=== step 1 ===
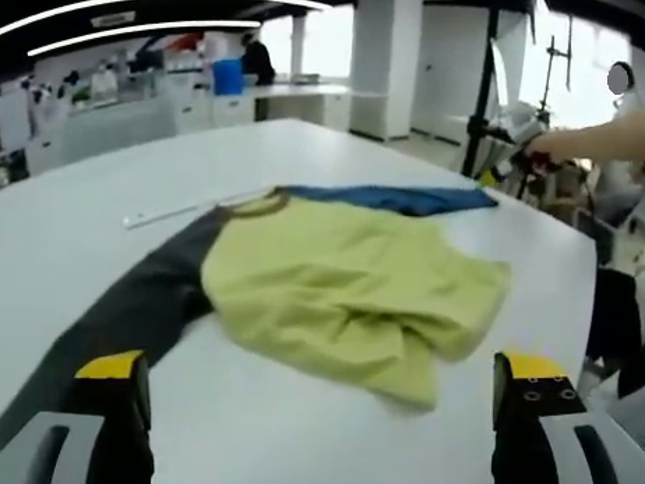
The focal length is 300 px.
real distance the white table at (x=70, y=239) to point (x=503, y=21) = 503 cm
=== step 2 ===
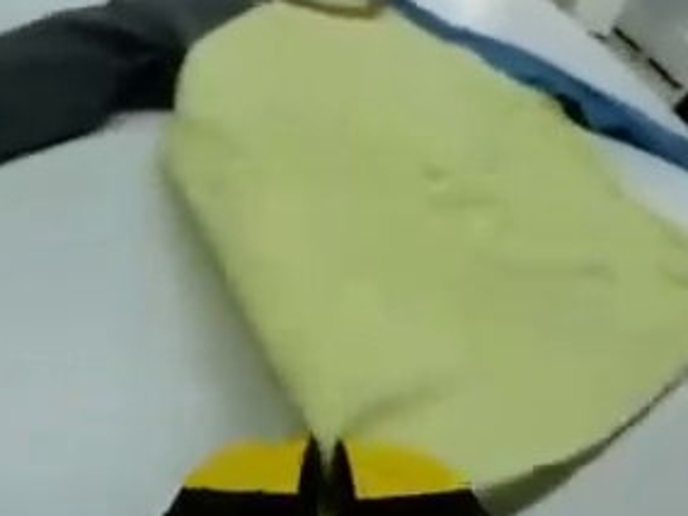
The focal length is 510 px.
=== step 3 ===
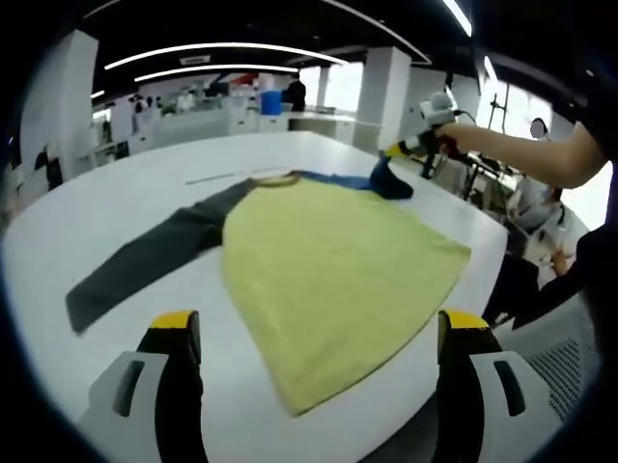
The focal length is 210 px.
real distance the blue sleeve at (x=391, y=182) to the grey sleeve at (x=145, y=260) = 53 cm
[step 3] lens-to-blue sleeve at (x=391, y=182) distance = 48 cm
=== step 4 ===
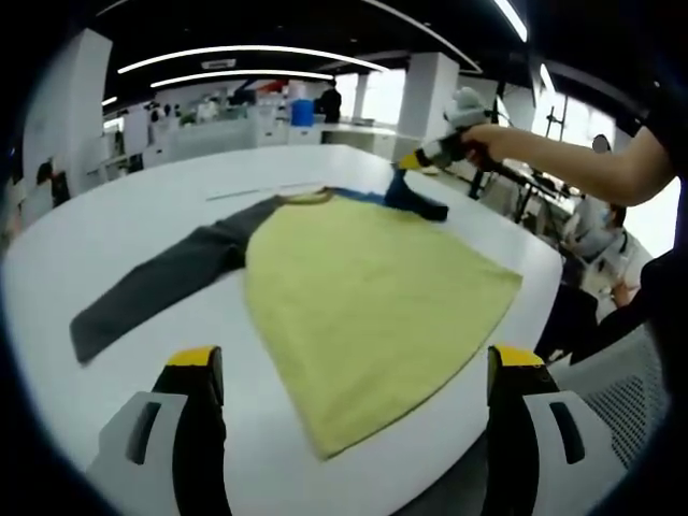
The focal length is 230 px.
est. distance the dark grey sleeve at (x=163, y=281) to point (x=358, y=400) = 27 cm
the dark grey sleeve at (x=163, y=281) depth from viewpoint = 22 cm
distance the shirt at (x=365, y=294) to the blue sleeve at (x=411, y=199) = 28 cm
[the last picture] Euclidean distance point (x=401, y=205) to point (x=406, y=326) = 30 cm
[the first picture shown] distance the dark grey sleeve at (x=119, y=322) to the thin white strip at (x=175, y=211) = 25 cm
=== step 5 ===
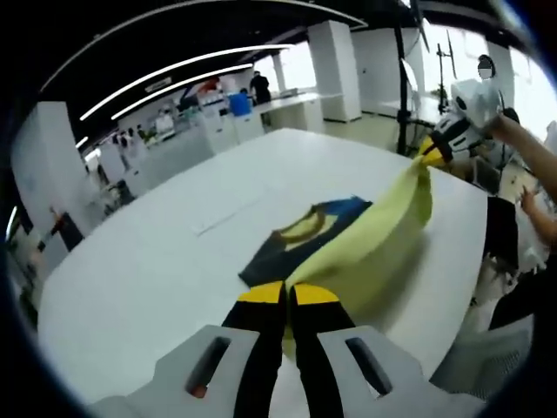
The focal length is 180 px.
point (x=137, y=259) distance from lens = 42 cm
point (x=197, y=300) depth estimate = 30 cm
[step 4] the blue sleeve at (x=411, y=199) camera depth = 46 cm
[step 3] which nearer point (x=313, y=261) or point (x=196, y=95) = point (x=313, y=261)
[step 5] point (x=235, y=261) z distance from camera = 37 cm
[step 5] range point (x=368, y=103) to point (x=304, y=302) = 509 cm
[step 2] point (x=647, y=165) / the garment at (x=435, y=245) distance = 34 cm
